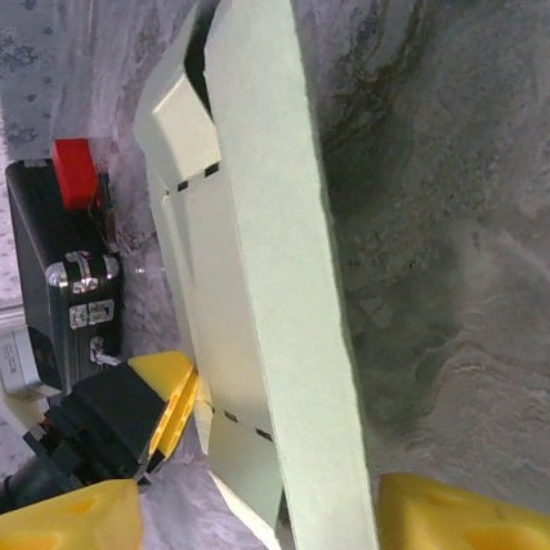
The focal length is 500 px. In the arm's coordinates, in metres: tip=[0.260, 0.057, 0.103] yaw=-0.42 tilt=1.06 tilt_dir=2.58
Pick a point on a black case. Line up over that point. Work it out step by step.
Black case: at (67, 269)
Spot straight below the gripper: (546, 382)
Error right in the image: about -0.379 m
Error up in the image: about -0.038 m (measured in the arm's xy plane; from this camera angle, the point appears above the landing spot)
Image right, in the arm's axes = (cos(yaw), sin(yaw)) = (cos(-0.42), sin(-0.42)) = (0.913, -0.408)
Image up, in the arm's axes = (-sin(yaw), cos(yaw)) = (0.408, 0.913)
Move = error right * image right + error up * image up = -0.379 * (0.913, -0.408) + (-0.038) * (0.408, 0.913) = (-0.362, 0.120) m
New position = tip + move = (0.260, 0.057) + (-0.362, 0.120) = (-0.102, 0.177) m
Distance to move = sqrt((-0.362)^2 + 0.120^2) = 0.381 m
Lined up before the move (within 0.02 m)? 0.381 >= 0.02, so no
